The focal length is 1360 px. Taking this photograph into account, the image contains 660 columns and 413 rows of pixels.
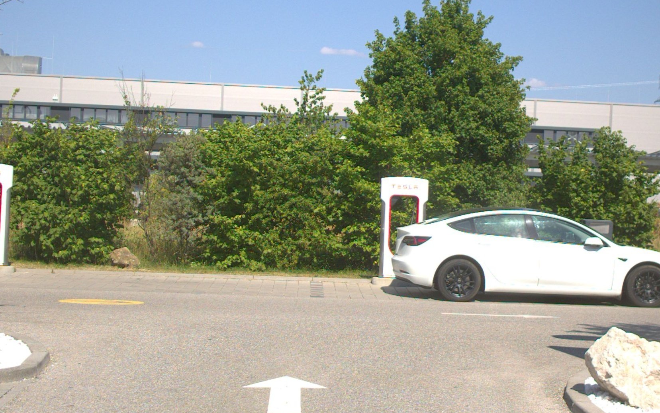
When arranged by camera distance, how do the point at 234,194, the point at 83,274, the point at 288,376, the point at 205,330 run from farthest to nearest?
the point at 234,194 > the point at 83,274 > the point at 205,330 > the point at 288,376

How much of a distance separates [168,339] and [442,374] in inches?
113

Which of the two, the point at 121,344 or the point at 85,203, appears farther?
the point at 85,203

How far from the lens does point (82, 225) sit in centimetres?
2501

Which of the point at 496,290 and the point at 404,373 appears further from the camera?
the point at 496,290

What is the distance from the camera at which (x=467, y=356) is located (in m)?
11.6

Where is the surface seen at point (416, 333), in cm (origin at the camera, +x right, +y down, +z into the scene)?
(86, 125, 1348)

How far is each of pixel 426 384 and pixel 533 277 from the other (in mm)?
10937

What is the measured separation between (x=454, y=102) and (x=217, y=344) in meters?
16.1

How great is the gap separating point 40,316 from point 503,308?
7.36m

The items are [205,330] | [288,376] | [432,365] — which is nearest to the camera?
[288,376]

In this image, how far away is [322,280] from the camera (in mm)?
23186

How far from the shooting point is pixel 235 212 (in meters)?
25.2

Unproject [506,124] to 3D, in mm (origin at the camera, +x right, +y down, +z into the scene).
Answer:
(3618, -1666, 27916)

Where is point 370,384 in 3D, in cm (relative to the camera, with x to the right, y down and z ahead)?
(29, 127, 982)

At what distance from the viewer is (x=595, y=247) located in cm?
2061

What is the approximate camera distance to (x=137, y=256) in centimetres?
2411

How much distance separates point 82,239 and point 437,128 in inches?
270

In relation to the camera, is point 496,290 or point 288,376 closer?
point 288,376

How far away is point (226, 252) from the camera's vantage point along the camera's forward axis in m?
25.6

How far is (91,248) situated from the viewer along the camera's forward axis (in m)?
25.2

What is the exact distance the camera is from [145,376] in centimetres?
986

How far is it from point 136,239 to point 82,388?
19.0 m
